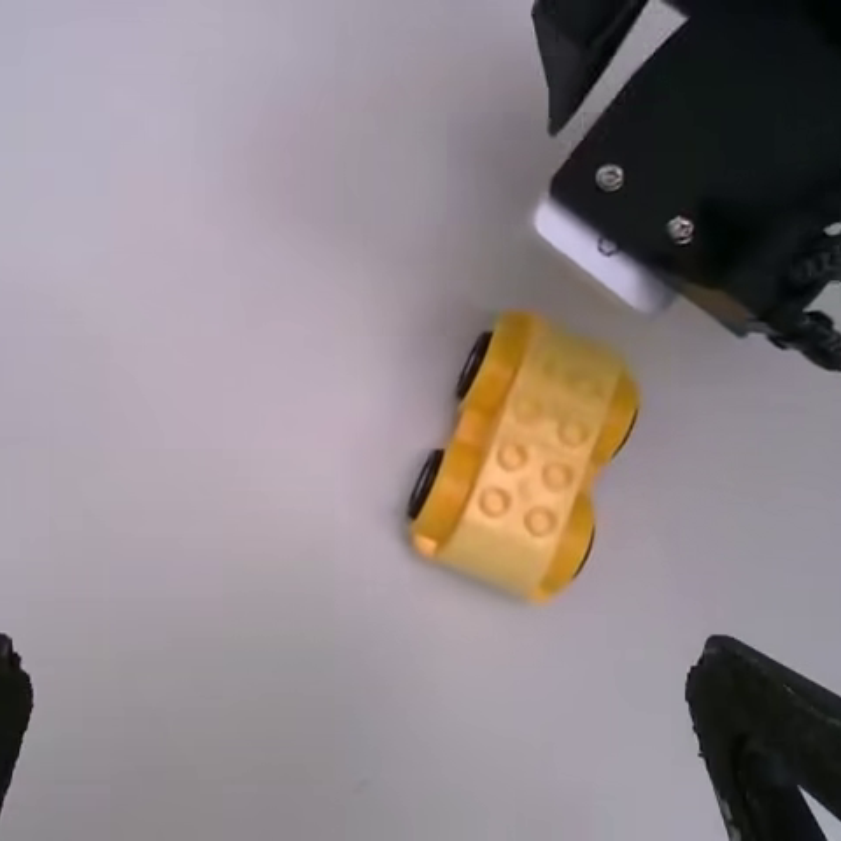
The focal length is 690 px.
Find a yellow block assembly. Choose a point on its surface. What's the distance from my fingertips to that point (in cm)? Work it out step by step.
Where the fingertips would meet: pixel (353, 675), depth ≈ 9.5 cm
Yellow block assembly: pixel (500, 507), depth ≈ 22.1 cm
Ahead = object depth - fingertip depth = 22.1 - 9.5 = 12.6 cm
Right of the fingertips ≈ 4.8 cm
Down from the fingertips ≈ -0.9 cm
Straight-line distance = √(ahead² + right² + down²) = √(12.6² + 4.8² + (-0.9)²) = 13.5 cm
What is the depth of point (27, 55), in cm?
28.3
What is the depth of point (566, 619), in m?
0.252
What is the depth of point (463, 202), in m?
0.280
